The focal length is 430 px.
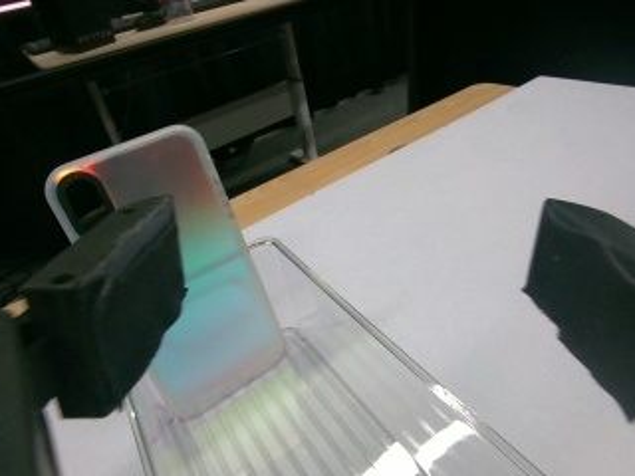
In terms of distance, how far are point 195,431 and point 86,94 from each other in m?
1.46

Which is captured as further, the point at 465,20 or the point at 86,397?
the point at 465,20

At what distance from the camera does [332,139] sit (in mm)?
2149

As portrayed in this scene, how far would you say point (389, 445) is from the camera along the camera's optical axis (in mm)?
212

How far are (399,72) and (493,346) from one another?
2618mm

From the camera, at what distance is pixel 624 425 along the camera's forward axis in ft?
0.66

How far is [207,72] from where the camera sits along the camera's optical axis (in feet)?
5.72

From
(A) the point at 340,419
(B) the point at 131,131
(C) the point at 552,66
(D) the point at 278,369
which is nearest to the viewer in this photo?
(A) the point at 340,419

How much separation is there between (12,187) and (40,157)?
139mm

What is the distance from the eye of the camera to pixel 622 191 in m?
0.35

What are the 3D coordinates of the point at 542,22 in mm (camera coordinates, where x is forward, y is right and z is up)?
(1113, 592, 566)

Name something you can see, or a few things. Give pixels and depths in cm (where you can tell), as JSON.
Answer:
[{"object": "phone case", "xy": [213, 298], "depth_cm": 23.2}, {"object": "clear plastic tray", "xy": [372, 395]}]

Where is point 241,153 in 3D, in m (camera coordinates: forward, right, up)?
(2.163, -0.381, 0.421)

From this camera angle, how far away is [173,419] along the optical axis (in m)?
0.24

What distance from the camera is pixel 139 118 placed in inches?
63.52

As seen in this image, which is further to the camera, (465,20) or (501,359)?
(465,20)

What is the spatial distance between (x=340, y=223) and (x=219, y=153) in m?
1.84

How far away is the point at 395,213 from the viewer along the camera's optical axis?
1.249ft
